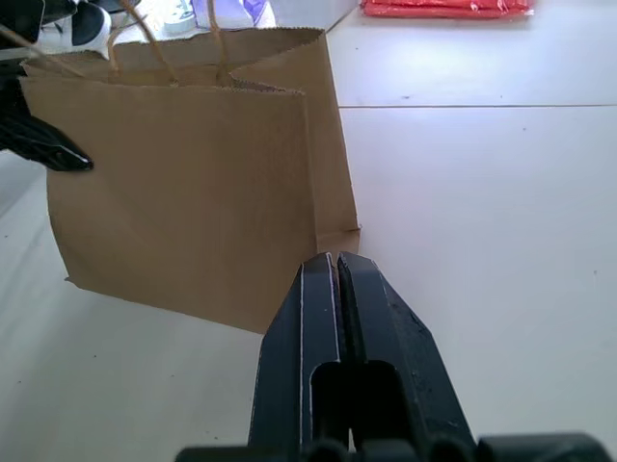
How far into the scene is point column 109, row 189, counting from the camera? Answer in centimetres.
approximately 19.5 centimetres
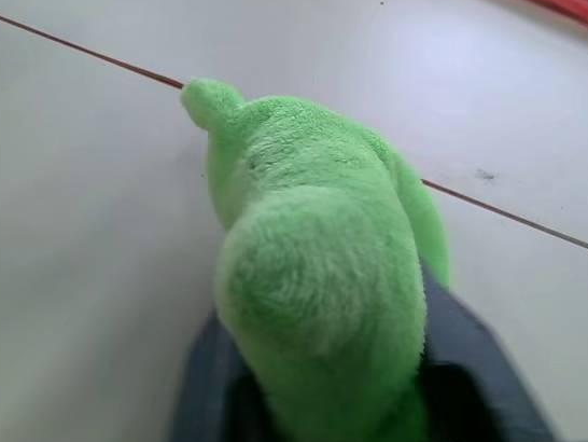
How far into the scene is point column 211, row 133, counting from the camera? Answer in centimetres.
approximately 9.8 centimetres
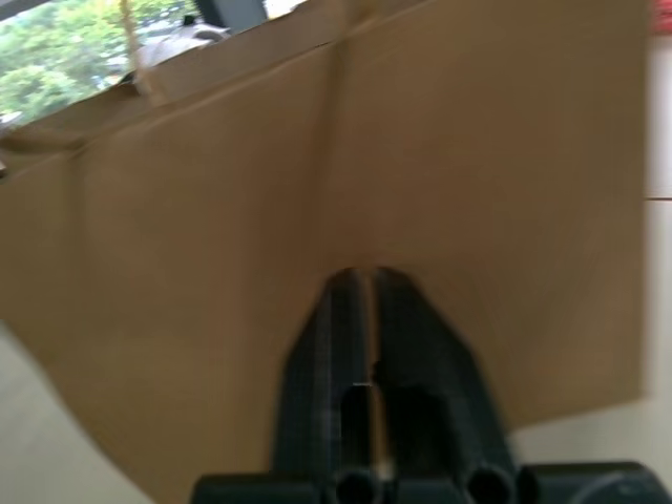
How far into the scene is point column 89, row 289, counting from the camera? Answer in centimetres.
approximately 10.9 centimetres
